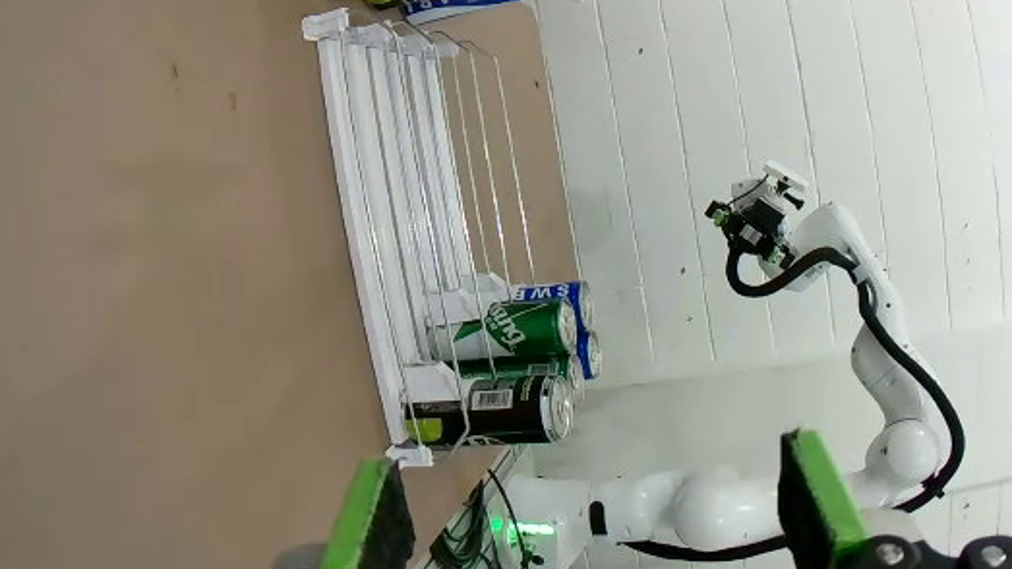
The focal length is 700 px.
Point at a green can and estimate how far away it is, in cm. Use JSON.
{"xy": [513, 329], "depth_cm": 61.3}
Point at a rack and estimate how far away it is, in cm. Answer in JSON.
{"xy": [424, 155], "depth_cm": 68.3}
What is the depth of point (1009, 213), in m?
1.895
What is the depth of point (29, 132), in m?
0.253
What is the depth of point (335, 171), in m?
0.535
